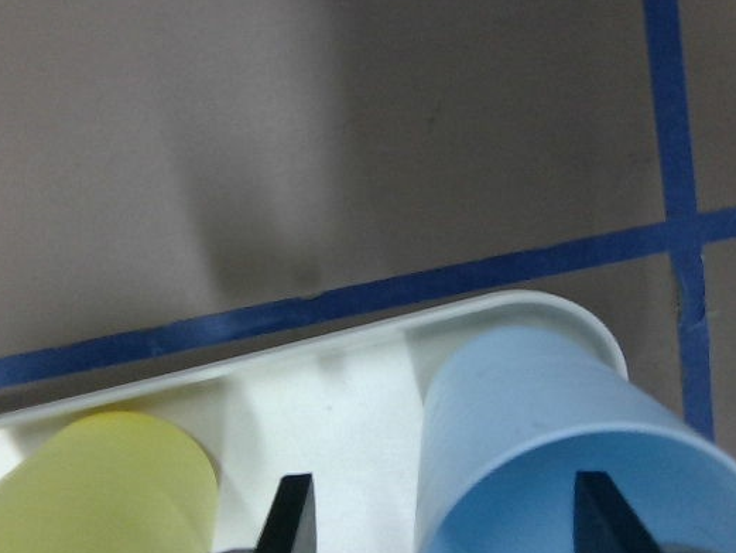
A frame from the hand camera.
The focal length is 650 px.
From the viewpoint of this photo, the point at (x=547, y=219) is 19.9 cm away.
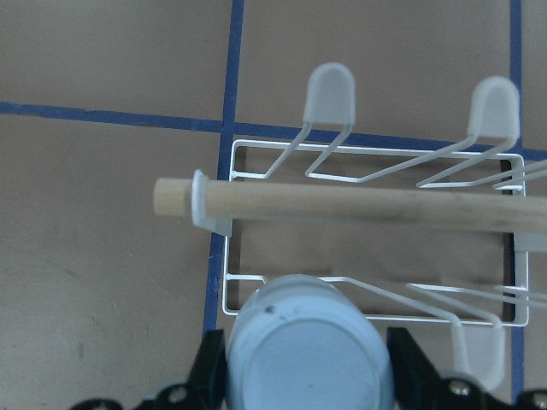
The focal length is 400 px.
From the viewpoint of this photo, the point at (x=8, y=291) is 29.8 cm away.
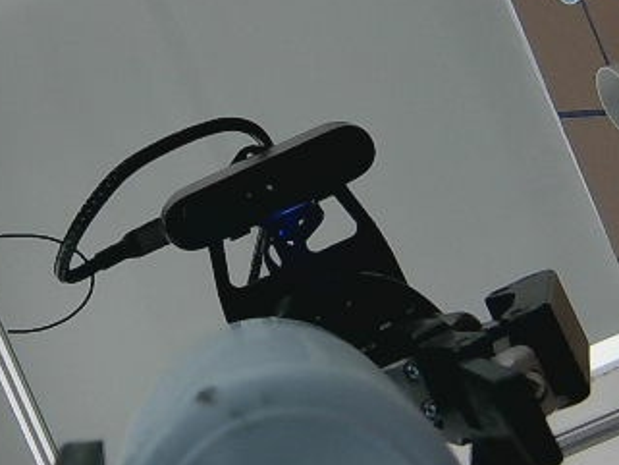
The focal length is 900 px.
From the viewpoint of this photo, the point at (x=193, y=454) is 13.6 cm away.
